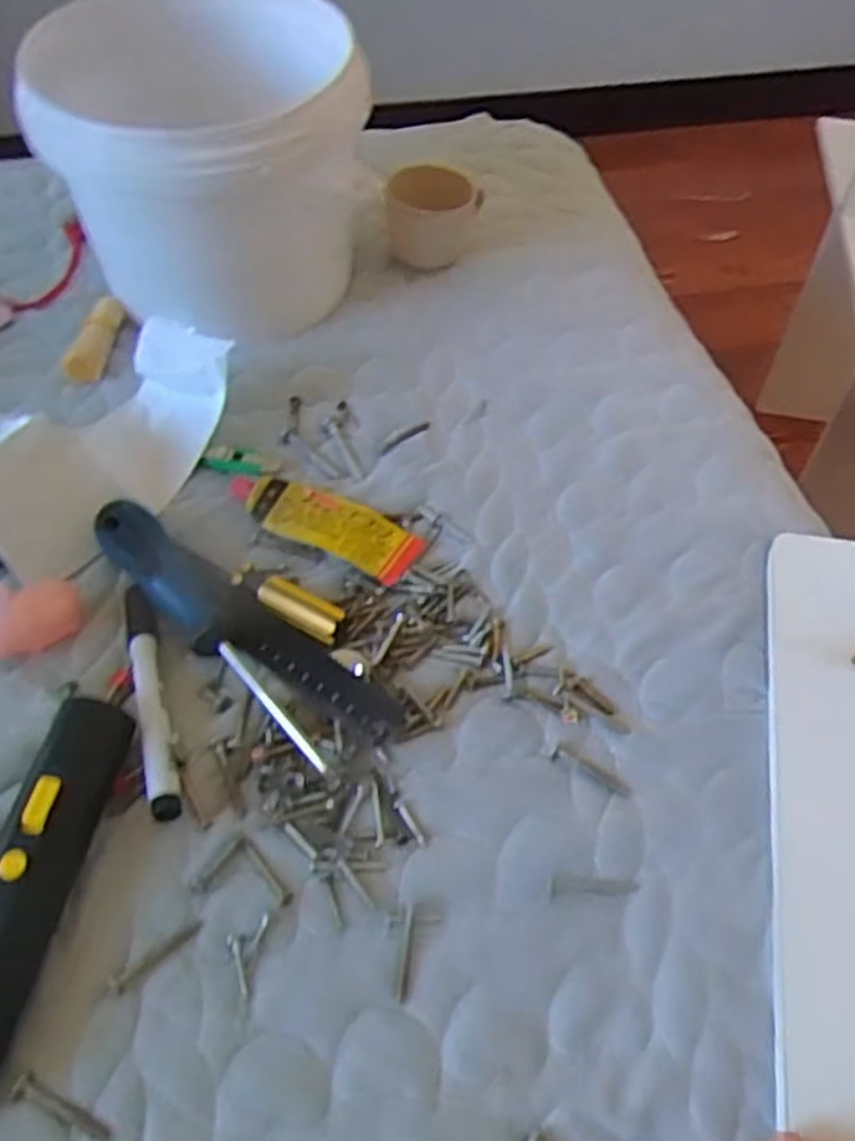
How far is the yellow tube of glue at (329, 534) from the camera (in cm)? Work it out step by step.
Endpoints: (232, 479), (416, 563)
Physical size ≈ 11.4 cm
Size in the image = √((416 − 232)² + (563 − 479)²) = 202 px
Focal length ≈ 870 px
Distance from the camera = focal length × physical size / size in the image = 870 × 11.4 / 202 = 49.1 cm
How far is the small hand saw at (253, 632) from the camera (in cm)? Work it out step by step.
Endpoints: (95, 517), (388, 736)
Physical size ≈ 18.8 cm
Size in the image = √((388 − 95)² + (736 − 517)²) = 366 px
Distance from the camera = focal length × physical size / size in the image = 870 × 18.8 / 366 = 44.7 cm
